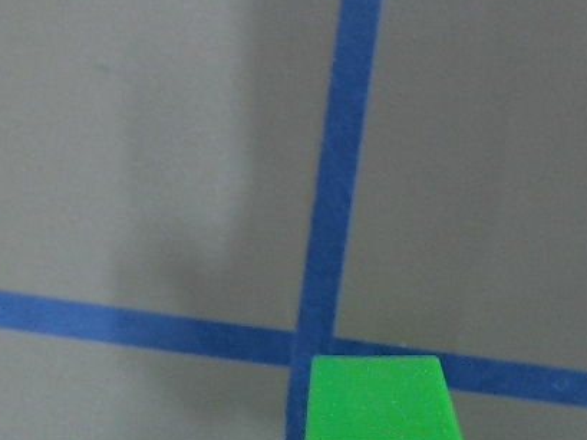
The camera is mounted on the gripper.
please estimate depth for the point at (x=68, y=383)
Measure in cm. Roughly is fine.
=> 19 cm
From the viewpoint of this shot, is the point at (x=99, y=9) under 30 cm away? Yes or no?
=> yes
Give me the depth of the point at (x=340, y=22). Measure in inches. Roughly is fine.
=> 6 in
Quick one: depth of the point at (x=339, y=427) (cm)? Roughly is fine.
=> 14 cm
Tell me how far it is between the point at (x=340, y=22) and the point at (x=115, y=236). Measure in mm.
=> 81 mm
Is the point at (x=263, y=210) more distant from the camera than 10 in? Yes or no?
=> no
